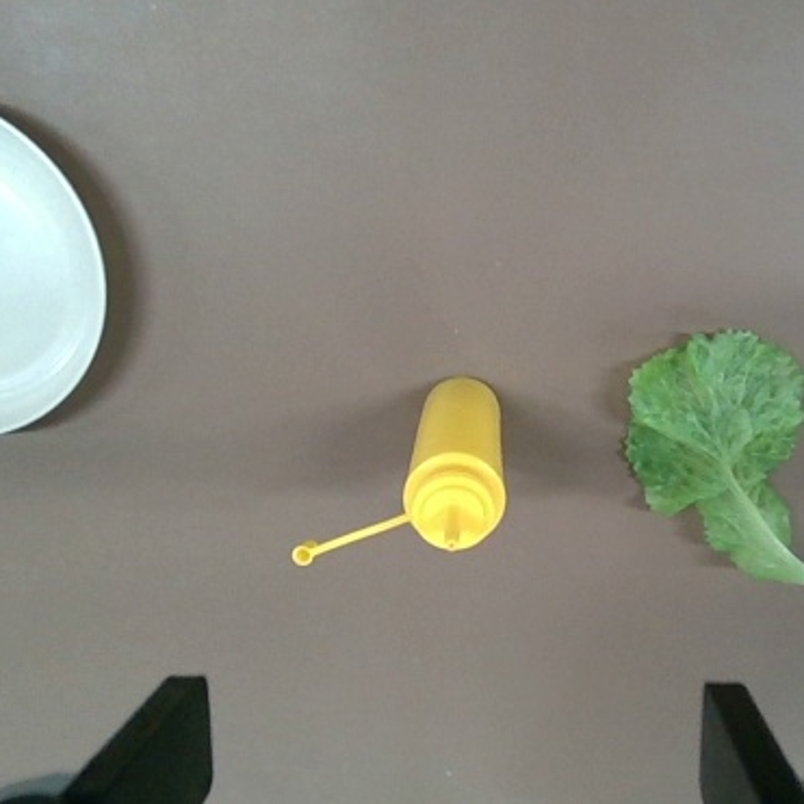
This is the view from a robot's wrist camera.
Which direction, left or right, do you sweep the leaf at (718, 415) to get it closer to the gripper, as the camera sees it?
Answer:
Left.
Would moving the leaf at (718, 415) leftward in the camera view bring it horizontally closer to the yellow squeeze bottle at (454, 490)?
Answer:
Yes.
